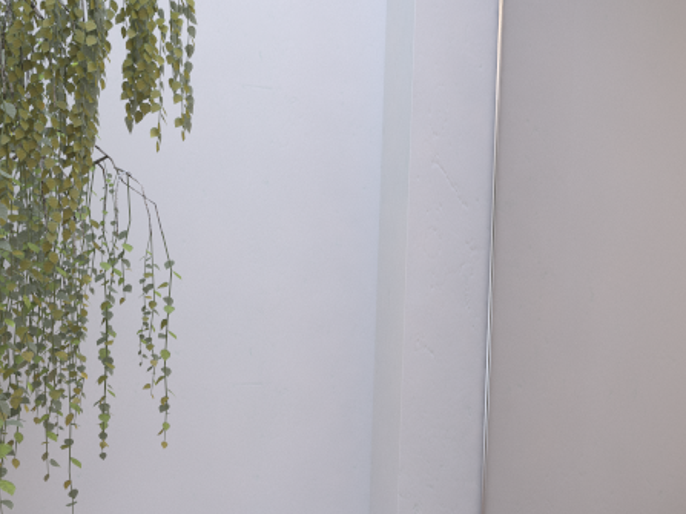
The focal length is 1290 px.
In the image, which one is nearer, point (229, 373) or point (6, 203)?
point (6, 203)

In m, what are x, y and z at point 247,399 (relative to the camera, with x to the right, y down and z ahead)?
(-0.27, 0.43, 4.12)

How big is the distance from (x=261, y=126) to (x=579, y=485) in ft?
4.72

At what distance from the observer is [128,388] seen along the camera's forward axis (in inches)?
157

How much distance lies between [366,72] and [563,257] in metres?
0.91

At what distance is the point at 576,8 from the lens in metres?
3.95

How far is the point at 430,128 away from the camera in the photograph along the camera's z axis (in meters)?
4.22

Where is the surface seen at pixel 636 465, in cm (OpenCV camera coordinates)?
(77, 56, 349)

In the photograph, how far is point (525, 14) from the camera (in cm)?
420

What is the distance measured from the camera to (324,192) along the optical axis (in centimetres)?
427

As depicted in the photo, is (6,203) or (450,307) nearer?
(6,203)

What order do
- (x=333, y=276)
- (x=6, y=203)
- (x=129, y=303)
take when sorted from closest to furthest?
(x=6, y=203), (x=129, y=303), (x=333, y=276)

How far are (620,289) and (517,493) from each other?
790 mm

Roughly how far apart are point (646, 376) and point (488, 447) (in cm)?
84

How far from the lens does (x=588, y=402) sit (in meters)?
3.72

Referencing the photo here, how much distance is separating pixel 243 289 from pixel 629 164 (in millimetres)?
1215

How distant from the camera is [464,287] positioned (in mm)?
4234

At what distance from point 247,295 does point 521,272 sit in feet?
2.61

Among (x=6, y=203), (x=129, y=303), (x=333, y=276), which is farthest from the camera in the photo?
(x=333, y=276)

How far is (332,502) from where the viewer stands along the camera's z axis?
4.21 metres

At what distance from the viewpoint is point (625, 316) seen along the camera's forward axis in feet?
11.8

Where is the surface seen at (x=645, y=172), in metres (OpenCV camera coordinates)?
(0.79, -0.25, 3.57)

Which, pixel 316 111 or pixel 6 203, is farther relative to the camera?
pixel 316 111
